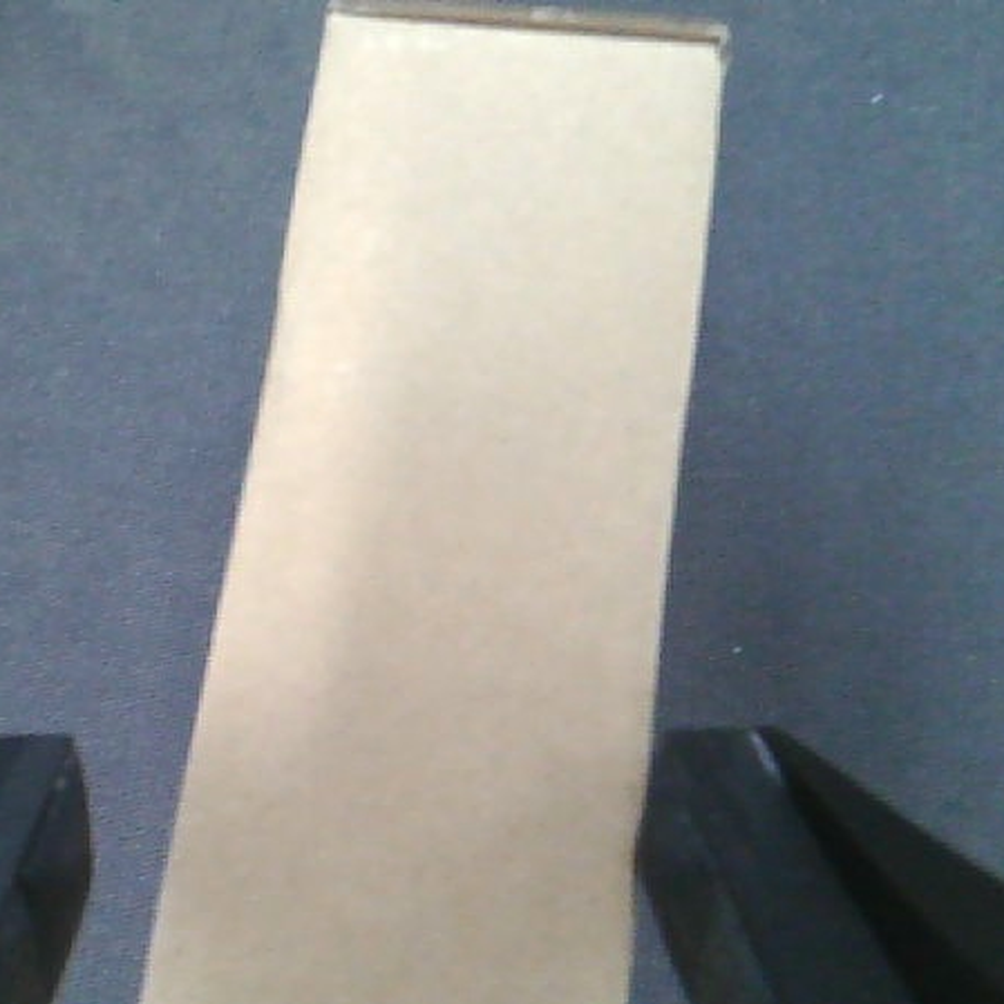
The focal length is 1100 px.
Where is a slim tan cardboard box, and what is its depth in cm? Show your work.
Location: (399, 888)
Edges: (238, 530), (665, 575)
Size in pixels = √((665 − 238)² + (575 − 530)²) = 429 px
Physical size ≈ 4.7 cm
Depth = focal length × physical size ÷ size in pixels = 1100 × 4.7 ÷ 429 = 12.1 cm
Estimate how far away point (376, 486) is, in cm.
12.5
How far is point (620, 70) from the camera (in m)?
0.133
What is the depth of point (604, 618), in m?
0.119
